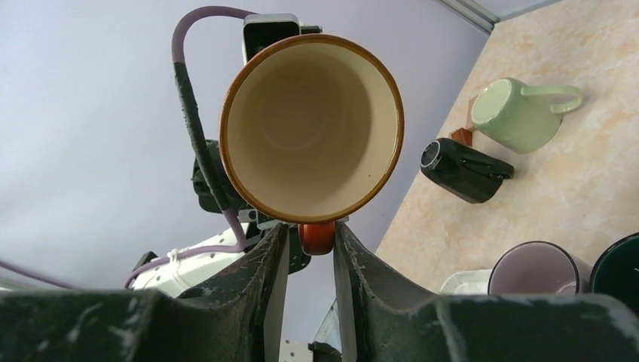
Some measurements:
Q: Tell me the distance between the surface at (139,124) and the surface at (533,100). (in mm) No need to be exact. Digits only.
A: 722
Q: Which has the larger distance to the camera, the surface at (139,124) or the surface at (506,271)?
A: surface at (139,124)
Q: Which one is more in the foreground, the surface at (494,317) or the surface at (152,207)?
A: surface at (494,317)
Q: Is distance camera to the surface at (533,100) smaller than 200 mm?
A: no
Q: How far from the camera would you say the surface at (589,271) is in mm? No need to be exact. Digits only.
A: 272
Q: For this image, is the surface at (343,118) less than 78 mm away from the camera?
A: no
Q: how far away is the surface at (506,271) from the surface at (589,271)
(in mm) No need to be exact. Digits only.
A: 73
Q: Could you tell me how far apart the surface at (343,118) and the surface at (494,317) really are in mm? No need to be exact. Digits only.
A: 103
